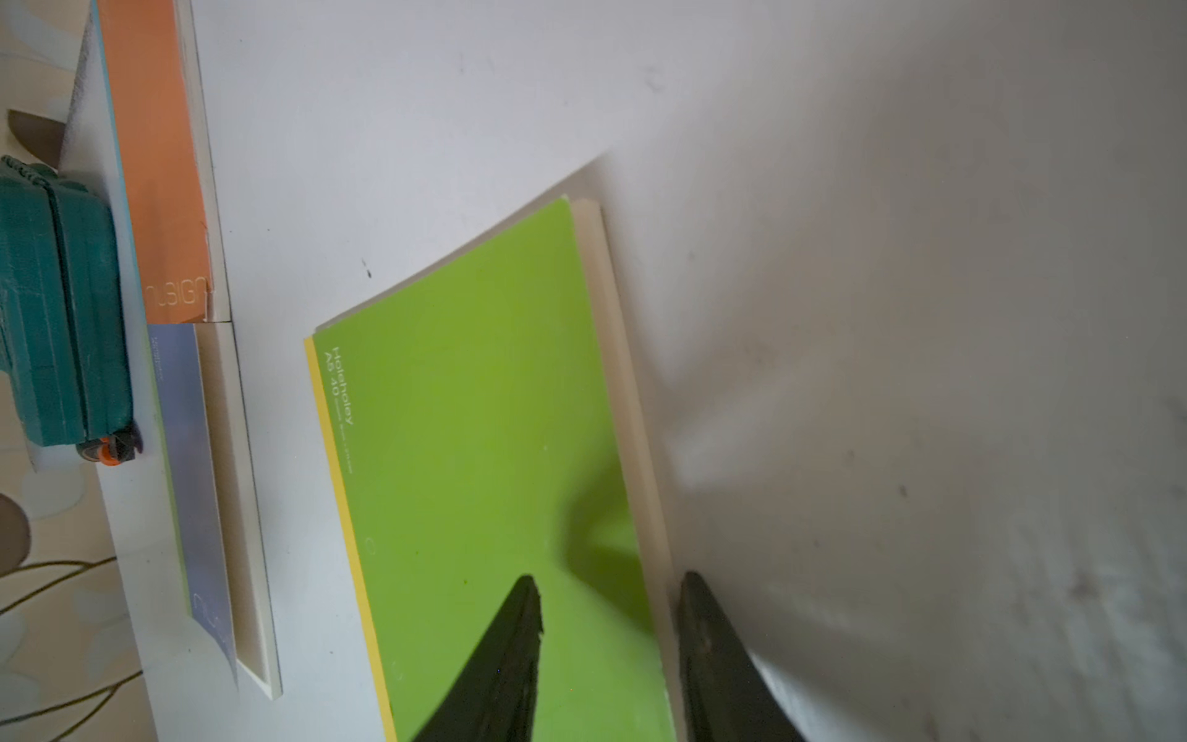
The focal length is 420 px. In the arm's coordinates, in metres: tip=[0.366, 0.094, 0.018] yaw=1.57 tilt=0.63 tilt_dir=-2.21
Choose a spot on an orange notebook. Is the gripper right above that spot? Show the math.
Orange notebook: at (150, 52)
Going straight down, the gripper lands at: (604, 596)
Offset right in the picture: about -0.293 m
Offset up in the picture: about 0.197 m
Picture right, in the arm's axes = (cos(yaw), sin(yaw)) = (cos(1.57), sin(1.57)) = (0.001, 1.000)
Picture up, in the arm's axes = (-sin(yaw), cos(yaw)) = (-1.000, 0.001)
Move = offset right * picture right + offset up * picture up = -0.293 * (0.001, 1.000) + 0.197 * (-1.000, 0.001) = (-0.197, -0.293) m
Target = tip + move = (0.366, 0.094) + (-0.197, -0.293) = (0.169, -0.199) m
Distance to move = sqrt((-0.197)^2 + (-0.293)^2) = 0.353 m
Lined up (within 0.02 m)? 0.353 >= 0.02, so no
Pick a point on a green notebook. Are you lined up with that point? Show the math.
Green notebook: at (463, 392)
Going straight down, the gripper lands at: (604, 596)
Offset right in the picture: about -0.044 m
Offset up in the picture: about 0.042 m
Picture right, in the arm's axes = (cos(yaw), sin(yaw)) = (cos(1.57), sin(1.57)) = (0.001, 1.000)
Picture up, in the arm's axes = (-sin(yaw), cos(yaw)) = (-1.000, 0.001)
Move = offset right * picture right + offset up * picture up = -0.044 * (0.001, 1.000) + 0.042 * (-1.000, 0.001) = (-0.042, -0.044) m
Target = tip + move = (0.366, 0.094) + (-0.042, -0.044) = (0.324, 0.050) m
Distance to move = sqrt((-0.042)^2 + (-0.044)^2) = 0.061 m
Lined up (within 0.02 m)? 0.061 >= 0.02, so no
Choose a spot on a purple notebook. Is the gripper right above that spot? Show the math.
Purple notebook: at (170, 338)
Going straight down, the gripper lands at: (604, 596)
Offset right in the picture: about -0.313 m
Offset up in the picture: about 0.049 m
Picture right, in the arm's axes = (cos(yaw), sin(yaw)) = (cos(1.57), sin(1.57)) = (0.001, 1.000)
Picture up, in the arm's axes = (-sin(yaw), cos(yaw)) = (-1.000, 0.001)
Move = offset right * picture right + offset up * picture up = -0.313 * (0.001, 1.000) + 0.049 * (-1.000, 0.001) = (-0.049, -0.313) m
Target = tip + move = (0.366, 0.094) + (-0.049, -0.313) = (0.317, -0.219) m
Distance to move = sqrt((-0.049)^2 + (-0.313)^2) = 0.317 m
Lined up (within 0.02 m)? 0.317 >= 0.02, so no
